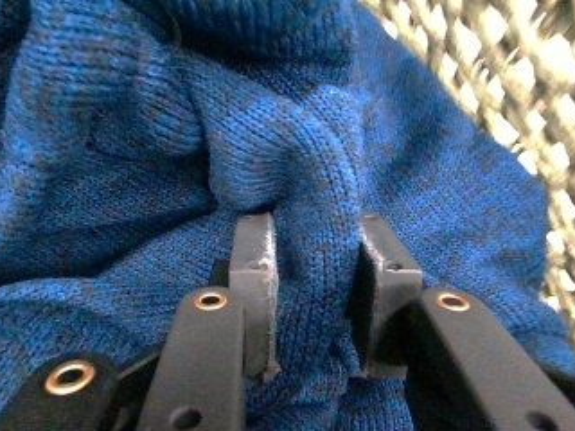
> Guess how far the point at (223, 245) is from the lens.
~9.3 centimeters.
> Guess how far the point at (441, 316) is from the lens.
~6.8 centimeters.
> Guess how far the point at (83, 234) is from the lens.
~9.0 centimeters.
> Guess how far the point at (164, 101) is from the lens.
~8.6 centimeters.
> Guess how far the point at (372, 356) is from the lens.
~7.9 centimeters.
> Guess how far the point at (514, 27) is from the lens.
~10.1 centimeters.
